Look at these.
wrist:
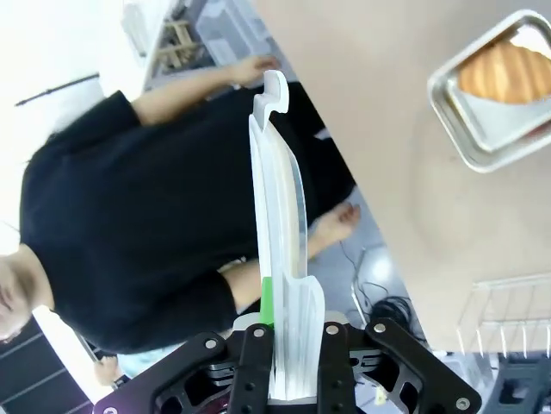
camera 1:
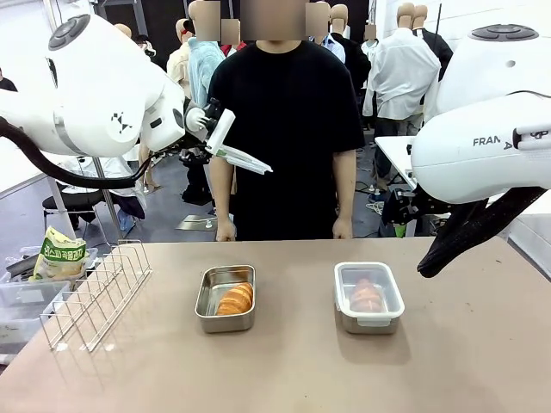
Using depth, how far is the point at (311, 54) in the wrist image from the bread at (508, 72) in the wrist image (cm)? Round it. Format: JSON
{"value_cm": 33}
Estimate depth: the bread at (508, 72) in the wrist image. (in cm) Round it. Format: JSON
{"value_cm": 24}
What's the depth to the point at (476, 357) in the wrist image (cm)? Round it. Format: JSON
{"value_cm": 151}
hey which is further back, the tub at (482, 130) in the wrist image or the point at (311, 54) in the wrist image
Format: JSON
{"value": "point at (311, 54) in the wrist image"}
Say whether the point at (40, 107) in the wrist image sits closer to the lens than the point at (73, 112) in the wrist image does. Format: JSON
{"value": true}
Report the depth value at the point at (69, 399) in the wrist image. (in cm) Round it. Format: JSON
{"value_cm": 430}
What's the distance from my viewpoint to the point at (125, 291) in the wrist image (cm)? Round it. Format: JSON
{"value_cm": 47}
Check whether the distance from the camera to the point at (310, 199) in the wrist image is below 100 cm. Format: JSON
{"value": true}
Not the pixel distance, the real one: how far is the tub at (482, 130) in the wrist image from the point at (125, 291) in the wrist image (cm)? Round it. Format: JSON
{"value_cm": 59}
